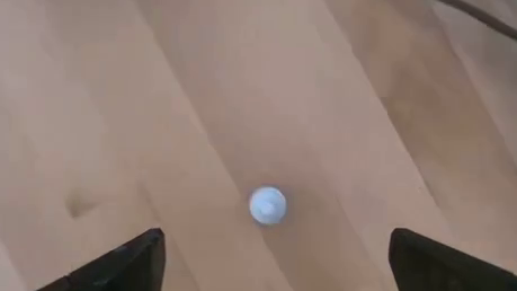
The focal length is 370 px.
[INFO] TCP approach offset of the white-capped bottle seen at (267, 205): 2.6 in
